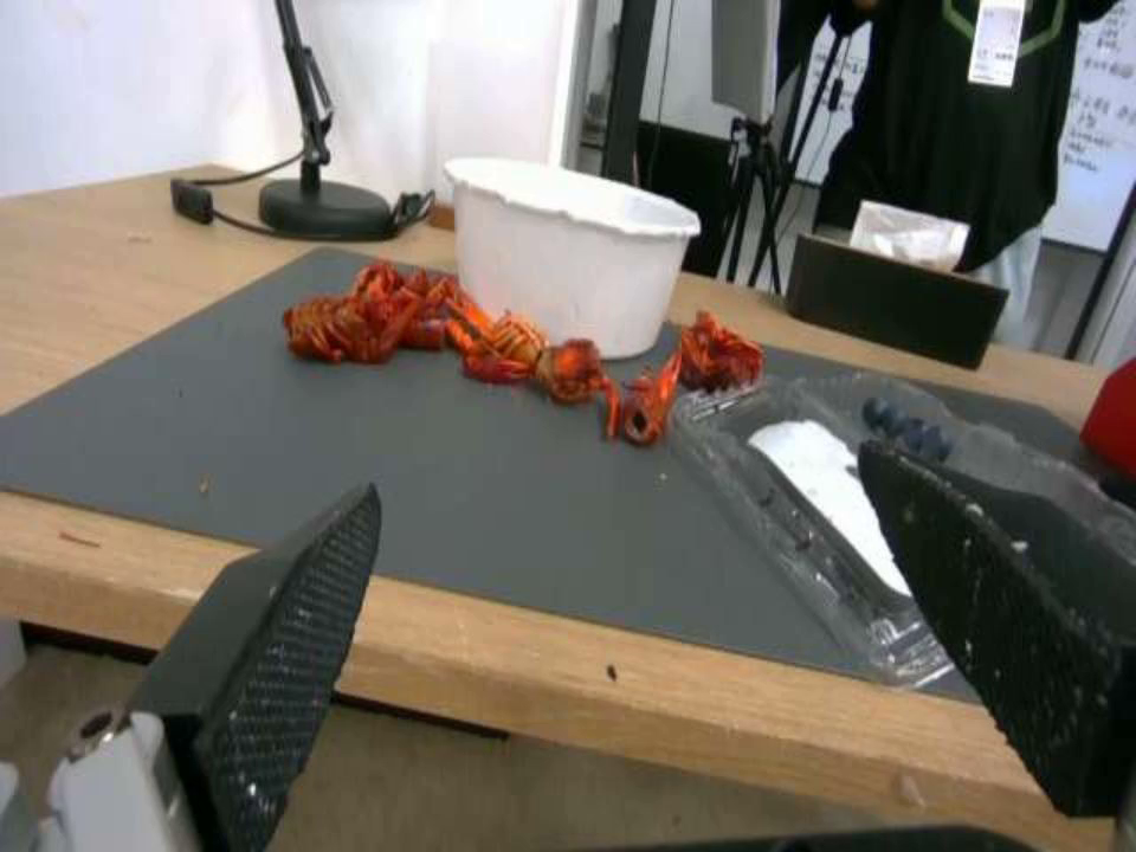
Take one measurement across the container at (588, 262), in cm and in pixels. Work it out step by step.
Actual span ~ 18.5 cm
Edges: (455, 226), (672, 286)
Span in pixels = sqrt((672 - 455)**2 + (286 - 226)**2) = 225 px
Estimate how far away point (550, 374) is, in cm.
40.1
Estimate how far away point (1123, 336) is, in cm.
251.9
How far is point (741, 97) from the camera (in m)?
1.366
